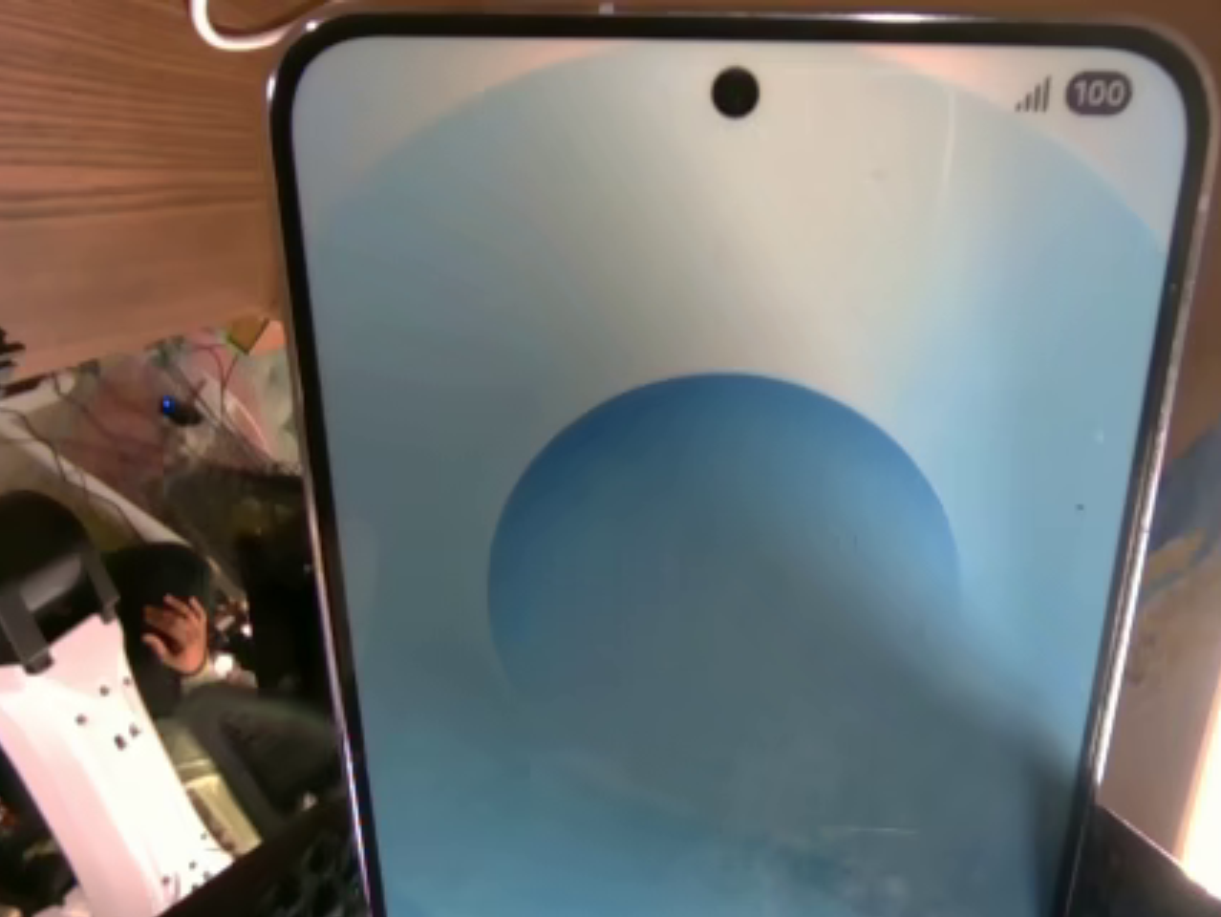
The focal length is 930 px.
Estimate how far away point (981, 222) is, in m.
0.071
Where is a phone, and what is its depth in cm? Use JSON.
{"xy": [735, 270], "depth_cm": 7.3}
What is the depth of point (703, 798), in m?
0.087
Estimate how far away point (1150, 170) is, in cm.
7.0
